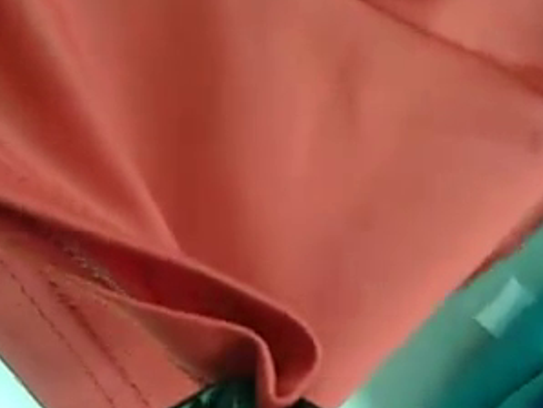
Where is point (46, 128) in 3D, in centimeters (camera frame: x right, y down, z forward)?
(-4.2, -1.4, 15.8)

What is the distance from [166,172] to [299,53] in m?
0.035

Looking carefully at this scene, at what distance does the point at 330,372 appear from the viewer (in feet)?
0.520

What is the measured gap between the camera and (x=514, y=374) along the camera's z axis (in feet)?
0.555

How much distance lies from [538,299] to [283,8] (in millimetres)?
85

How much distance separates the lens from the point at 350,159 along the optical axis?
0.166 metres

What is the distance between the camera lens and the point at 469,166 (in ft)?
0.550

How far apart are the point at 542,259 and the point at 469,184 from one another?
0.105 ft

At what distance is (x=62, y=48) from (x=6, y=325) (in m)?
0.053

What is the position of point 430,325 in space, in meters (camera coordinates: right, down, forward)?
(0.036, 0.027, 0.181)

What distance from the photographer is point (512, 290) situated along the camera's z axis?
183 millimetres

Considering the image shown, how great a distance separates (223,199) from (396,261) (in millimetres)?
36

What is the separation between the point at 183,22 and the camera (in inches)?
6.45

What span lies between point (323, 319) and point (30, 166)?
0.205 ft

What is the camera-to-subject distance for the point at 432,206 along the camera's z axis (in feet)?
0.542

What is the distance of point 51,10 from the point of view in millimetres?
158

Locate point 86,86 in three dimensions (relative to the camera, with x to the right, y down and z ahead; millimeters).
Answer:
(-35, -22, 159)

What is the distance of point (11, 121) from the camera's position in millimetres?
158
